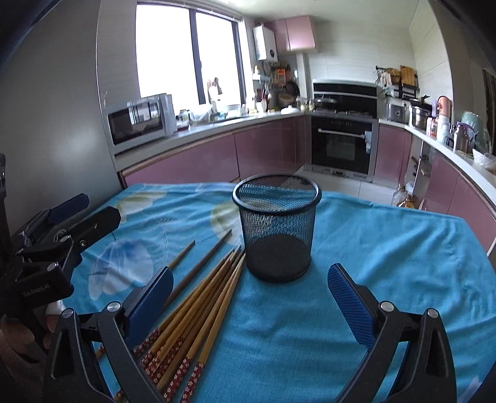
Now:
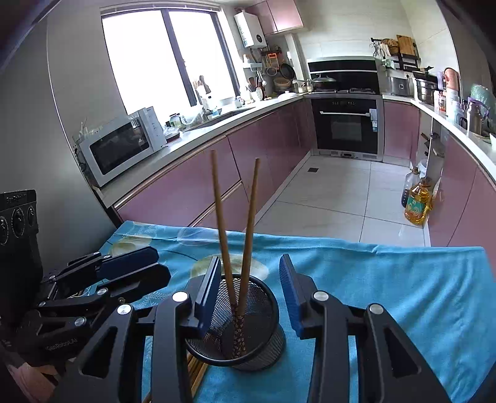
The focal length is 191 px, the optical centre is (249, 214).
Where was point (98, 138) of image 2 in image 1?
[117, 110]
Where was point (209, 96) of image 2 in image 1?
[219, 99]
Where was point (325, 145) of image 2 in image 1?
[318, 162]
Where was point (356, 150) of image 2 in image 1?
[348, 169]
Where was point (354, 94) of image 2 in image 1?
[352, 116]
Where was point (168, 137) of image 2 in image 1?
[178, 126]
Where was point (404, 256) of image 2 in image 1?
[396, 210]
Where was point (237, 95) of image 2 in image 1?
[243, 103]
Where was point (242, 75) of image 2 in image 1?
[250, 85]
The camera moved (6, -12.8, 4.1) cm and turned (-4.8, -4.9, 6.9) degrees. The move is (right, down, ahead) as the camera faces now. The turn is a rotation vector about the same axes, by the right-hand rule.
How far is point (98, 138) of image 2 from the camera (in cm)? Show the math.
Match in image 1: (117, 110)
Lens distortion: too large to triangulate
Depth ~ 60.7 cm
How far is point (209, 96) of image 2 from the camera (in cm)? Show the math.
Match in image 1: (219, 99)
Lens distortion: too large to triangulate
Depth ~ 141.4 cm
